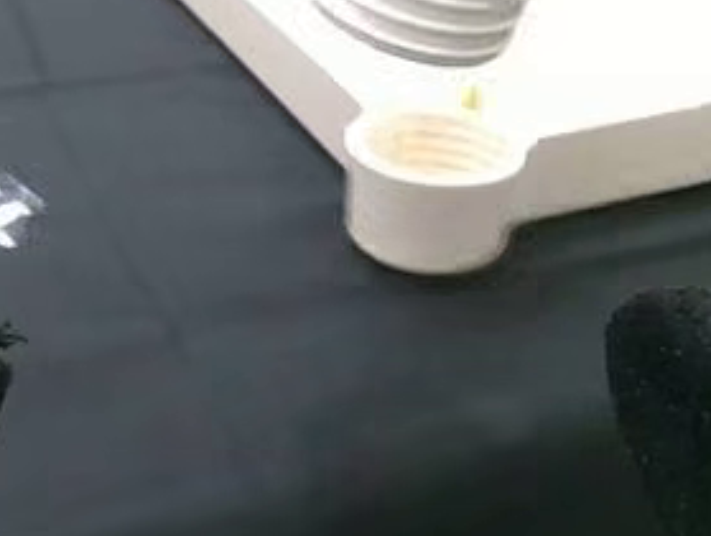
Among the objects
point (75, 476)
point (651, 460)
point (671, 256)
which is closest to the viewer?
point (651, 460)

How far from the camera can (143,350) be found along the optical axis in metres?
0.307

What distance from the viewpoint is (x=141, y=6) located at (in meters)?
0.540

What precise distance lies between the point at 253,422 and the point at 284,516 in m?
0.031

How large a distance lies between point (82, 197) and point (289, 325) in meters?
0.110

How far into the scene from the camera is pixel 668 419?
0.096 meters

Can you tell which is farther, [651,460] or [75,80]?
[75,80]

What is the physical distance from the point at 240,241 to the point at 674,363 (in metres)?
0.275

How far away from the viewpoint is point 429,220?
0.330 metres

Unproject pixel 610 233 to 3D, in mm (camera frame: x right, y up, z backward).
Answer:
(88, 12, -375)

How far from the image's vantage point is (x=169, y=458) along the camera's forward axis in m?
0.270

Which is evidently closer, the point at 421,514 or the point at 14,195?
the point at 421,514

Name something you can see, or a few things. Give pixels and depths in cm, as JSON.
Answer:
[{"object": "round corner socket", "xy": [447, 151], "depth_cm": 34.4}]

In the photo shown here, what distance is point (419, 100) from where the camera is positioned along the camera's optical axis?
0.349m

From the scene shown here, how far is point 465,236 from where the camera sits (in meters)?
0.335

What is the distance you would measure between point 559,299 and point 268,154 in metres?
0.135

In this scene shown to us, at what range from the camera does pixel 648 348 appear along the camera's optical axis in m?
0.100

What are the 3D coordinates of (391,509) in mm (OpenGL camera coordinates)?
(9, -63, -274)
